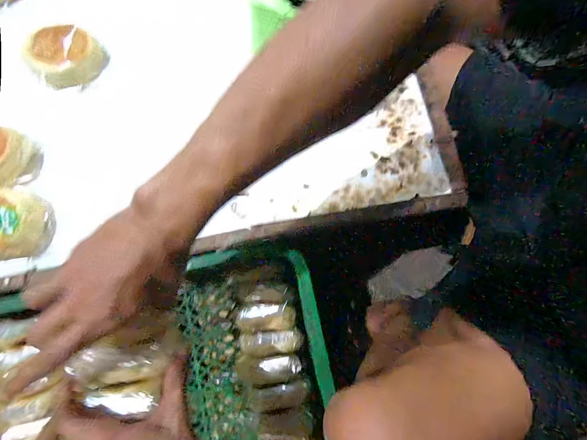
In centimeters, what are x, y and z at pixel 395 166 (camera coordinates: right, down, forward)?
(14.3, -7.6, 41.5)

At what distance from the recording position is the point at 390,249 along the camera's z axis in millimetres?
398

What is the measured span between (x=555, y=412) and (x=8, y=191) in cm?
66.4

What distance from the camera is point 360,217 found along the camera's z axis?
40.5 centimetres

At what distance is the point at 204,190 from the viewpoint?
20.0 centimetres

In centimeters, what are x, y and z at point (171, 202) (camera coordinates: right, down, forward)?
(-8.2, -1.2, 19.9)

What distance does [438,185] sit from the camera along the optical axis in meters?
0.404

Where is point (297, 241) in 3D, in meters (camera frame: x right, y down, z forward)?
(0.006, 0.030, 0.407)

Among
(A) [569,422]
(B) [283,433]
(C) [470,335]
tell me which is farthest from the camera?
(B) [283,433]

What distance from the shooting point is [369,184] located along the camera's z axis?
0.414 m

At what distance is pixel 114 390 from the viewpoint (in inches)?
9.95

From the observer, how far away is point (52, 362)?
20.6 centimetres

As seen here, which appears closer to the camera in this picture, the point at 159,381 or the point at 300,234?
the point at 159,381

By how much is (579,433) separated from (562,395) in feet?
0.101

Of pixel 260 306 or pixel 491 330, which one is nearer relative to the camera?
pixel 491 330

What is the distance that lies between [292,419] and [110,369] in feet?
0.908

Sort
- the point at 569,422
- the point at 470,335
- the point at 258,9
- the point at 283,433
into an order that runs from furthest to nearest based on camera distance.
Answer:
the point at 283,433 > the point at 258,9 > the point at 470,335 > the point at 569,422

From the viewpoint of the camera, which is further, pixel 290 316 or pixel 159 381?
pixel 290 316

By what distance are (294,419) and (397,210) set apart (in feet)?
1.083

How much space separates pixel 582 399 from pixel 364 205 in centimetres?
28.2

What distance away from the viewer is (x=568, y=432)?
25.3cm

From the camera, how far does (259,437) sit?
41.8cm

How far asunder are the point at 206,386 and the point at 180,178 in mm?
451
